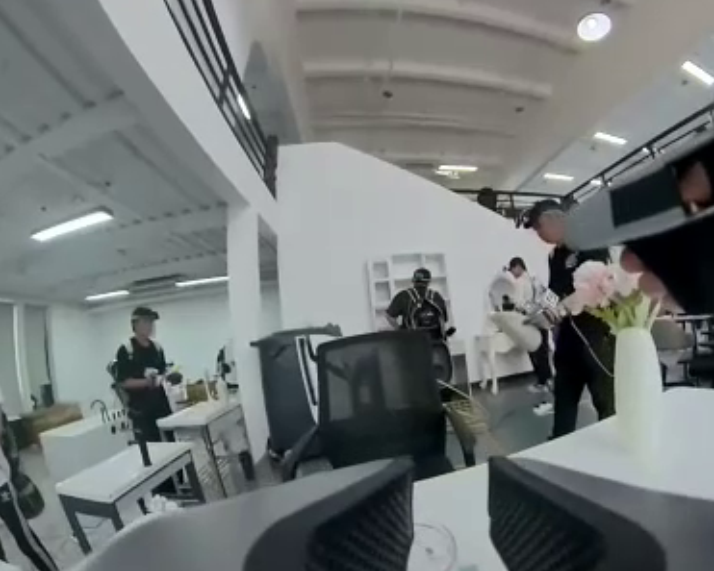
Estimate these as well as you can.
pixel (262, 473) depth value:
2.3m
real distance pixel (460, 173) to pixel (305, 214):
6.9m
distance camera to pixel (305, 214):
4.1m
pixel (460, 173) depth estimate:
8.9m
